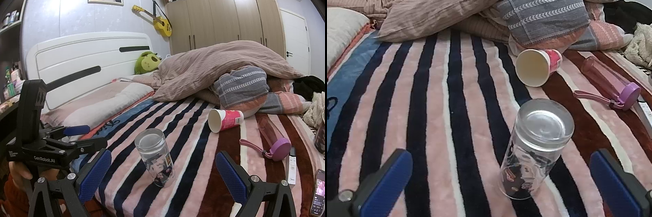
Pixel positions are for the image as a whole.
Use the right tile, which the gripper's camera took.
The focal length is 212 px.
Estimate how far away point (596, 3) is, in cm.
86.1
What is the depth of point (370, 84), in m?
0.37
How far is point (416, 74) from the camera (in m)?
0.43
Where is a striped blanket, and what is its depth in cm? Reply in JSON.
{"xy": [433, 131], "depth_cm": 31.8}
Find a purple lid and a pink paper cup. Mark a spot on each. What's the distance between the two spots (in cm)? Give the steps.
Purple lid: at (627, 96), depth ≈ 42.1 cm
Pink paper cup: at (538, 66), depth ≈ 44.1 cm
Gap across the image ≈ 21.7 cm
Depth gap = 44.1 - 42.1 = 2.0 cm
Total distance = √(gap across the image² + depth gap²) = √(21.7² + 2.0²) = 21.8 cm
